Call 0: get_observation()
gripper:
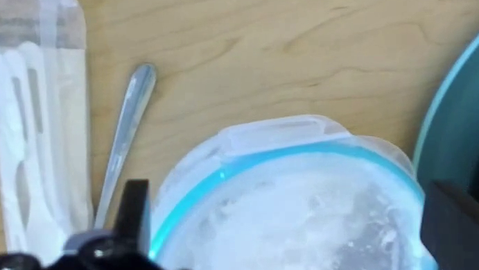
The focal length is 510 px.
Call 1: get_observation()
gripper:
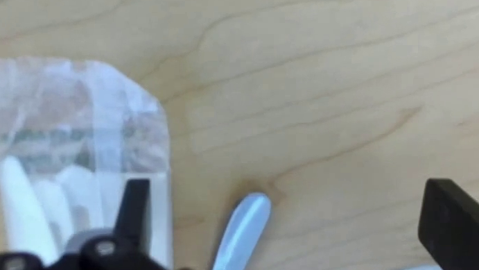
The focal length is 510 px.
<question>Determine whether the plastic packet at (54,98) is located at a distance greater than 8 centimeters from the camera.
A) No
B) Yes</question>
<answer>B</answer>
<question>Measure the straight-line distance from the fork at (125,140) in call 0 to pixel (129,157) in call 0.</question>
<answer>1.2 centimeters</answer>
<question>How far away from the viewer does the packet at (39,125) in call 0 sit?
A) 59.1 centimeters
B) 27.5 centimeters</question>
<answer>B</answer>
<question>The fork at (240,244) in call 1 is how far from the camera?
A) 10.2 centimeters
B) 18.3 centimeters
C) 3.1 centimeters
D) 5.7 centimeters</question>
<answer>B</answer>
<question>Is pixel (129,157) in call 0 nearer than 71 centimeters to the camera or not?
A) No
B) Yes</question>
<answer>B</answer>
